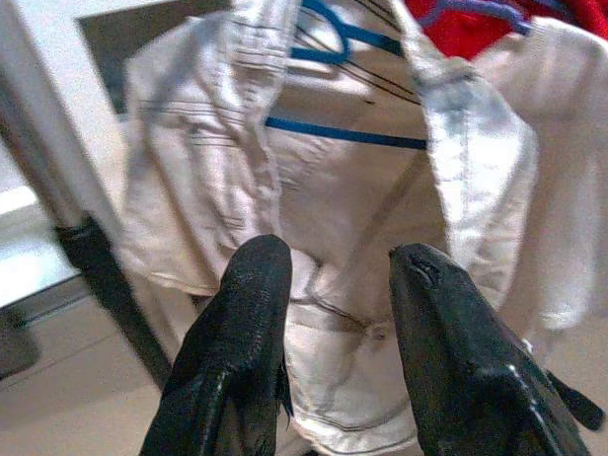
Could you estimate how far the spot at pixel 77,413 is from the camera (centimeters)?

84.8

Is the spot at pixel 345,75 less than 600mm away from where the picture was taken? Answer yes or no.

yes

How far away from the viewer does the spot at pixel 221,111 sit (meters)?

0.263

